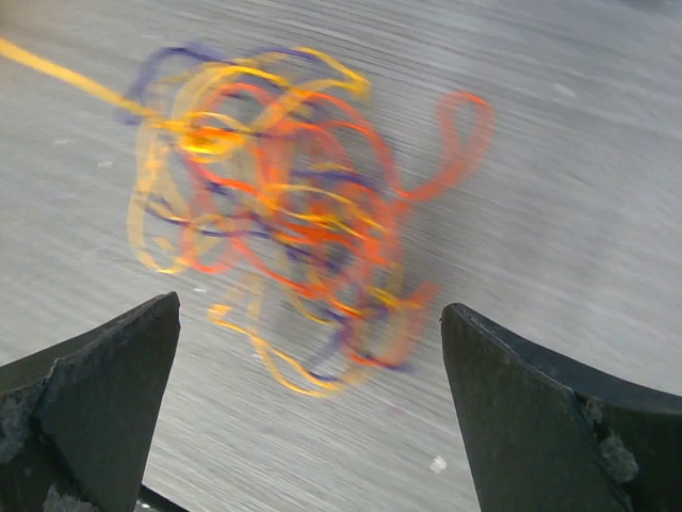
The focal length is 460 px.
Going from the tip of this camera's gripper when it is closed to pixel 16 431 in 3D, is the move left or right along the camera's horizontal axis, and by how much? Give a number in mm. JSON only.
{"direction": "left", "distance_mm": 39}

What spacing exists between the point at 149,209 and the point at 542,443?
0.239 m

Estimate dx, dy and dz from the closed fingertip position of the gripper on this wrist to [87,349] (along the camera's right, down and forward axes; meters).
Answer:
(-0.042, 0.002, -0.055)

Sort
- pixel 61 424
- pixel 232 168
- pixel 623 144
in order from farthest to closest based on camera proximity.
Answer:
pixel 232 168, pixel 623 144, pixel 61 424

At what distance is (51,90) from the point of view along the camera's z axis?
270mm

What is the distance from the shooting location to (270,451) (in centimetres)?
25.8

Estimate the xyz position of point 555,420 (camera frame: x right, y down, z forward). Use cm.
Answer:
(3.7, 2.9, 8.1)

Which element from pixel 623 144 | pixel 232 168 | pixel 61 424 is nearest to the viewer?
pixel 61 424

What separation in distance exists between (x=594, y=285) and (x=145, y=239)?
239mm

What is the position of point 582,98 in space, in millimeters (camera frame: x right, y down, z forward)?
(113, -74, 220)

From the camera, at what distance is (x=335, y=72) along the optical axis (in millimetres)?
240

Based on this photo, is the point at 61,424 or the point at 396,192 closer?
the point at 61,424

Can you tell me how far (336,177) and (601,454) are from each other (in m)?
0.192

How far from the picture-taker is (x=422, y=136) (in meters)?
0.234

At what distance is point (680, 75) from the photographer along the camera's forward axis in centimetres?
21.3

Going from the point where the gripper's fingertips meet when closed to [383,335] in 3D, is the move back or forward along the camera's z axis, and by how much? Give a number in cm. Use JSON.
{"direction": "forward", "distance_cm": 9.4}

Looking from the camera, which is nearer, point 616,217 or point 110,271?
point 616,217

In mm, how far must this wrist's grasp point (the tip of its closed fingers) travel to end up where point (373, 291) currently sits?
97

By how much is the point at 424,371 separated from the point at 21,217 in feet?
0.859

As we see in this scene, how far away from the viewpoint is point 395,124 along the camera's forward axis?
0.774ft

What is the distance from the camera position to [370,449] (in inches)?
9.74

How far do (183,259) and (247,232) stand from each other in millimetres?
42

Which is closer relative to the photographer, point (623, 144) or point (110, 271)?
point (623, 144)

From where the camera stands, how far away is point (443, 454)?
241 mm

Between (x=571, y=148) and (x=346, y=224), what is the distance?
4.45 inches

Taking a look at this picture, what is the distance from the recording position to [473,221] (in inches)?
9.13

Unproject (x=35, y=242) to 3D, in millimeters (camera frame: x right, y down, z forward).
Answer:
(-192, -8, 278)
